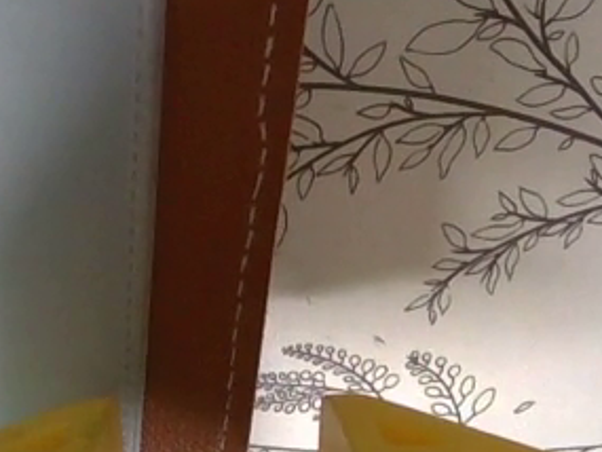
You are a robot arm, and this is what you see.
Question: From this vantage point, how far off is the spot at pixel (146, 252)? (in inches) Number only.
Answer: 3.4

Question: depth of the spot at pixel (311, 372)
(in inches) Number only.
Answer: 4.7

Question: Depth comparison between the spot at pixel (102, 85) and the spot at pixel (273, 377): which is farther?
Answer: spot at pixel (273, 377)

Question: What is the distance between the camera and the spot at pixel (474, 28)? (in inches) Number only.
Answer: 4.0

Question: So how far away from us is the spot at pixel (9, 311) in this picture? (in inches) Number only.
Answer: 3.5

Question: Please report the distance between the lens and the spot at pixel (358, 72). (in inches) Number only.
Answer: 4.0

